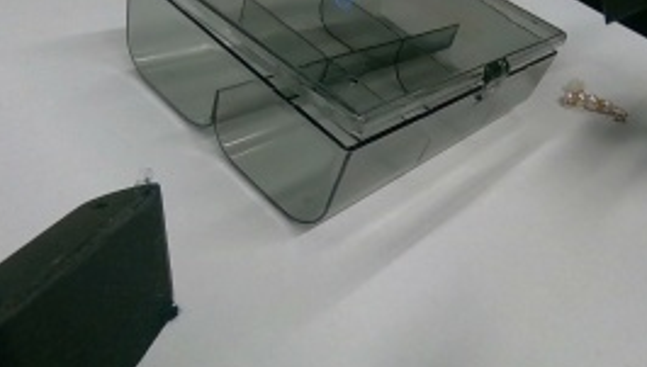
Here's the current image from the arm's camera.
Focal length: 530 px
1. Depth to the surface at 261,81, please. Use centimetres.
I'd say 17.8 cm.
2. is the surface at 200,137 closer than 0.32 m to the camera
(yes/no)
yes
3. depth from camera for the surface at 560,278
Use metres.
It's 0.213 m away.
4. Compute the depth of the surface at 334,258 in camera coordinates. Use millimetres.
191 mm.
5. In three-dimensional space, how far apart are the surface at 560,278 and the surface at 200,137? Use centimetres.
Best guess: 15.9 cm.
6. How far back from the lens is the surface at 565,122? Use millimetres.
Roughly 317 mm.
